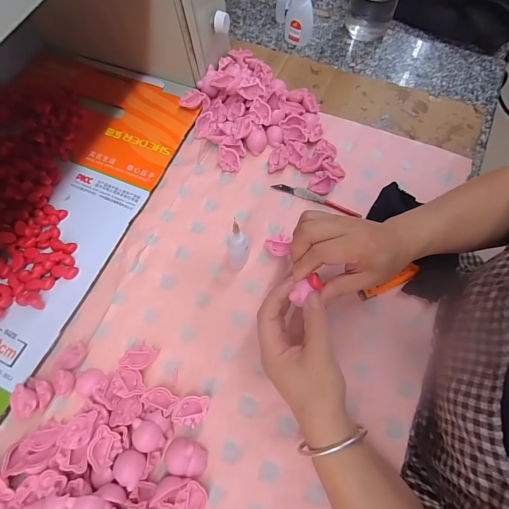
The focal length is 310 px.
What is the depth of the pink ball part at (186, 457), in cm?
29.6
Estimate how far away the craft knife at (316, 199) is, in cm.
40.5
